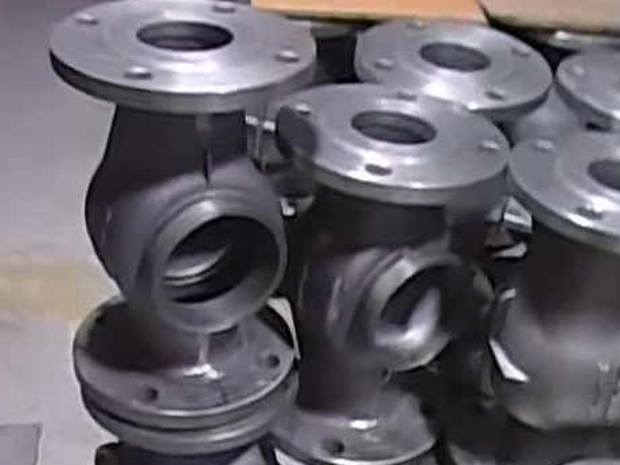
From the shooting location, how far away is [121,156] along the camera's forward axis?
0.717 metres

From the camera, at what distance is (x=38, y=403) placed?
1.127 m

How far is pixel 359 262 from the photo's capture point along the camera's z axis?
756 mm

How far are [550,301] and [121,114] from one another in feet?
1.153

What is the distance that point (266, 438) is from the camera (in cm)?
81.1

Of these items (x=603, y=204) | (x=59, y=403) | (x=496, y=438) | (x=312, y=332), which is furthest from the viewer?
(x=59, y=403)

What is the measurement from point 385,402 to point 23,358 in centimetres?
51.1

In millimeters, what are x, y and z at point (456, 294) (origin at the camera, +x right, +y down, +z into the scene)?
(151, 65, 1023)

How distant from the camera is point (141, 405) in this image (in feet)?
2.448

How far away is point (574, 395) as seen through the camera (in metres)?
0.748

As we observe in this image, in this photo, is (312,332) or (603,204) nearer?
(603,204)

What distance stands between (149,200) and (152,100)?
0.253 ft

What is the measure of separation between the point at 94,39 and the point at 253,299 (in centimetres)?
21.5

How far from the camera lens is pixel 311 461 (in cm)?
82.3

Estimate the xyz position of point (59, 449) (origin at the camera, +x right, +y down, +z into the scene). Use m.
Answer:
(-0.276, 0.240, 1.104)

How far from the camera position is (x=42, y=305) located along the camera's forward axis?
4.174 feet

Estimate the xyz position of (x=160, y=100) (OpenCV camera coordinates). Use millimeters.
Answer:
(-94, -83, 634)

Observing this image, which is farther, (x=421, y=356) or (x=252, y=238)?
(x=421, y=356)

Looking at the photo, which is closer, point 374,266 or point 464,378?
point 374,266

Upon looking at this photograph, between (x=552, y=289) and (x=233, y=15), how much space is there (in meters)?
0.317

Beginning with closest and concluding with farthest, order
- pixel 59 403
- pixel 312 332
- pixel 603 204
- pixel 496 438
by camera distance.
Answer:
pixel 603 204 < pixel 312 332 < pixel 496 438 < pixel 59 403

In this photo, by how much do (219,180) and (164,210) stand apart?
0.048m

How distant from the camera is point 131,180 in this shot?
737 mm
